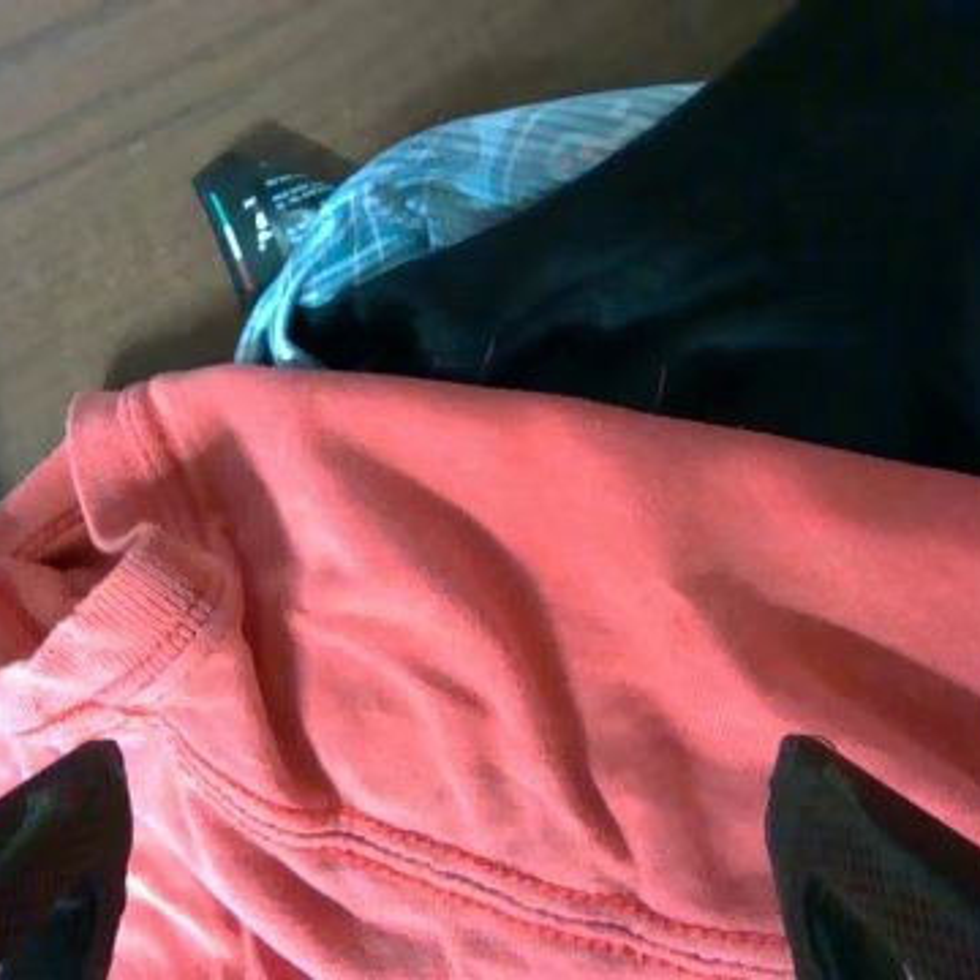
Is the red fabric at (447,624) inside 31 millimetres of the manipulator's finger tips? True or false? false
